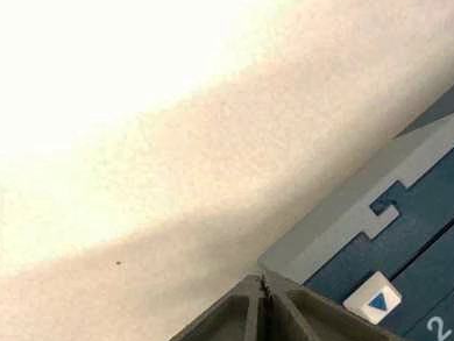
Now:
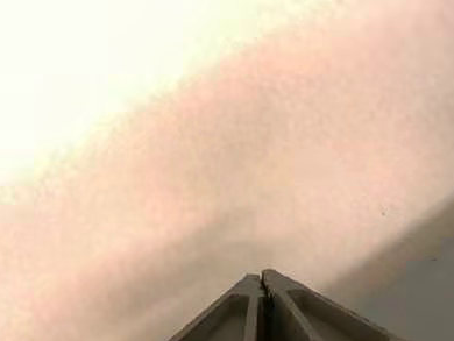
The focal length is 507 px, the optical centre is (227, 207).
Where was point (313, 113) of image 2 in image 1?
out of view
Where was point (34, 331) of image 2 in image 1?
out of view
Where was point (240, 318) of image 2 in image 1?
on the gripper
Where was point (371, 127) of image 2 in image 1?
out of view
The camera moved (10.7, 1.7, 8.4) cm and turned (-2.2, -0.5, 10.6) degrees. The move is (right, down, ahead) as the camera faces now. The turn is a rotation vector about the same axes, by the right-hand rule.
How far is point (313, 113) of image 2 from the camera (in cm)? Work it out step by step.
In image 1: out of view, so can't triangulate
Estimated depth ≈ 20.7 cm
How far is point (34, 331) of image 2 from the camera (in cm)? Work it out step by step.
In image 1: out of view, so can't triangulate
Estimated depth ≈ 20.2 cm
